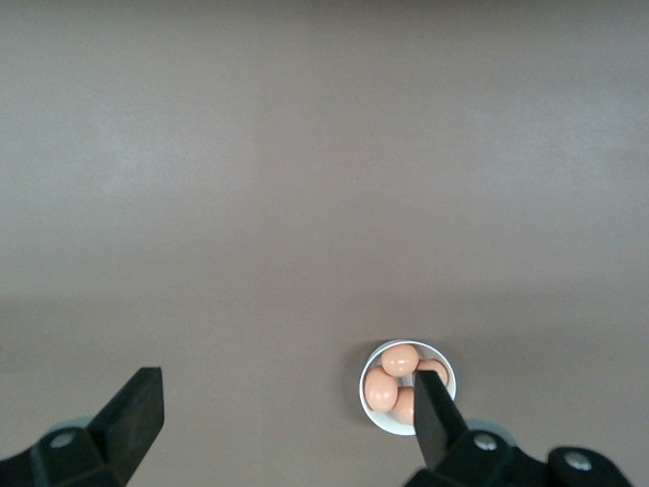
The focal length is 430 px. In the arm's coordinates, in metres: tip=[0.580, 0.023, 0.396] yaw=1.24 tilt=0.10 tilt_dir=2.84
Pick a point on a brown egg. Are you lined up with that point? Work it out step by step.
Brown egg: at (380, 386)
Spot straight below the gripper: (310, 263)
Error right in the image ≈ 0.083 m
Error up in the image ≈ -0.147 m
Image right, in the arm's axes = (cos(yaw), sin(yaw)) = (cos(1.24), sin(1.24)) = (0.325, 0.946)
Image up, in the arm's axes = (-sin(yaw), cos(yaw)) = (-0.946, 0.325)
Move = error right × image right + error up × image up = 0.083 × (0.325, 0.946) + (-0.147) × (-0.946, 0.325) = (0.166, 0.031) m
Goal = tip + move = (0.580, 0.023) + (0.166, 0.031) = (0.746, 0.054) m
Distance to move = √(0.166² + 0.031²) = 0.169 m
Lined up (within 0.02 m)? 0.169 ≥ 0.02, so no
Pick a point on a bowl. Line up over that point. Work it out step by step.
Bowl: at (385, 421)
Spot straight below the gripper: (310, 263)
Error right in the image ≈ 0.090 m
Error up in the image ≈ -0.191 m
Image right, in the arm's axes = (cos(yaw), sin(yaw)) = (cos(1.24), sin(1.24)) = (0.325, 0.946)
Image up, in the arm's axes = (-sin(yaw), cos(yaw)) = (-0.946, 0.325)
Move = error right × image right + error up × image up = 0.090 × (0.325, 0.946) + (-0.191) × (-0.946, 0.325) = (0.210, 0.023) m
Goal = tip + move = (0.580, 0.023) + (0.210, 0.023) = (0.790, 0.046) m
Distance to move = √(0.210² + 0.023²) = 0.211 m
Lined up to begin with (within 0.02 m)? 0.211 ≥ 0.02, so no
